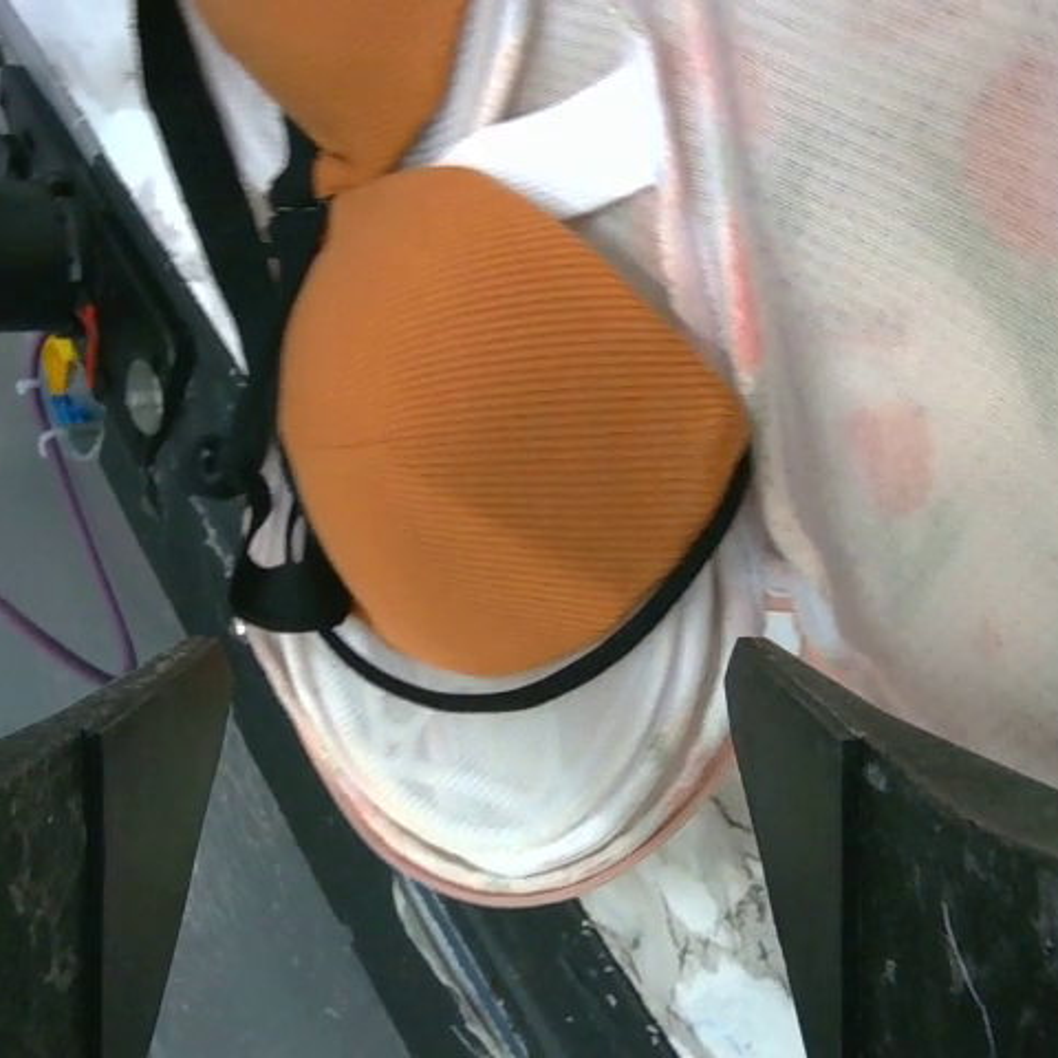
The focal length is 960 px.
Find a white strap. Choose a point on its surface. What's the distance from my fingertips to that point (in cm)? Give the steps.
Where the fingertips would meet: at (472, 654), depth ≈ 14.9 cm
White strap: at (576, 155), depth ≈ 18.7 cm
Forward = object depth - fingertip depth = 18.7 - 14.9 = 3.8 cm
Right of the fingertips ≈ 1.9 cm
Down from the fingertips ≈ -9.3 cm
Distance = sqrt(forward^2 + right^2 + down^2) = sqrt(3.8^2 + 1.9^2 + (-9.3)^2) = 10.2 cm
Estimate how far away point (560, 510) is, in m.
0.180
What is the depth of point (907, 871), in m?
0.084
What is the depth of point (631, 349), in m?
0.170
